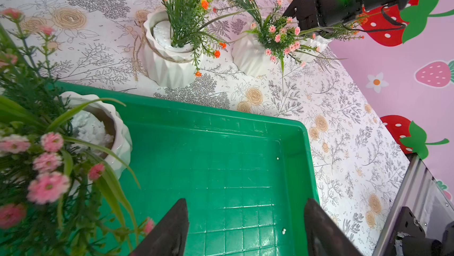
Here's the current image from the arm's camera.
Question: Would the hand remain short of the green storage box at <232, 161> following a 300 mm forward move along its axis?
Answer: No.

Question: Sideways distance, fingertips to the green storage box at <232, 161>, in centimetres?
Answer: Left 2.6 cm.

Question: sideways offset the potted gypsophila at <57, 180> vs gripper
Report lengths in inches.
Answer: Left 5.1 in.

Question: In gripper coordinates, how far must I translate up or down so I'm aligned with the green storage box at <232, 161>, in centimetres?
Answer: Down 12.2 cm.

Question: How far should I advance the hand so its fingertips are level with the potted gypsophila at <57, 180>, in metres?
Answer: 0.023 m.

